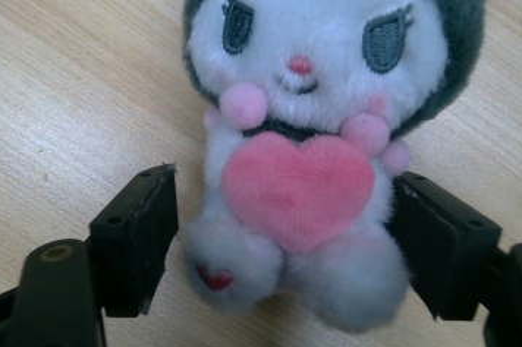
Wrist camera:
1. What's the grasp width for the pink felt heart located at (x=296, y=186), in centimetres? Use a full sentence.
From the image, the width of the pink felt heart located at (x=296, y=186) is estimated at 2.7cm.
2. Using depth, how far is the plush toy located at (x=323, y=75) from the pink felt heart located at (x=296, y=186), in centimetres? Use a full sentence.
A straight line from the plush toy located at (x=323, y=75) to the pink felt heart located at (x=296, y=186) would be 2.4cm long.
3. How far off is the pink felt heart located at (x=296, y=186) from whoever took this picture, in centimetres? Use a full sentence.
From where the picture was taken, the pink felt heart located at (x=296, y=186) is about 6.3cm away.
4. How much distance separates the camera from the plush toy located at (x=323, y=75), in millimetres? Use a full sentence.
The plush toy located at (x=323, y=75) has a depth from the camera of 65mm.
